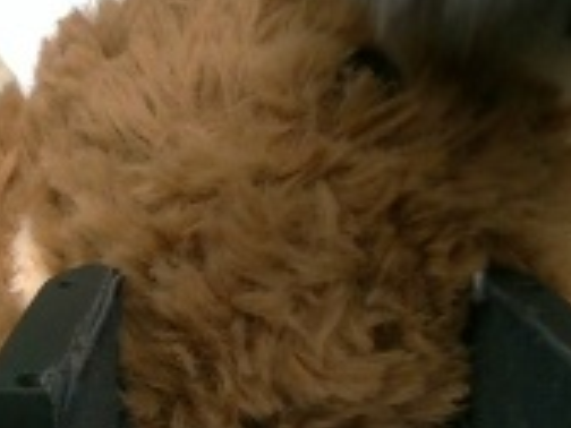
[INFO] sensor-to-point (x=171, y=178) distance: 90 mm
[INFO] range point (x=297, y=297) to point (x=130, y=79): 35 mm
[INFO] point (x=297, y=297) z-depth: 88 mm
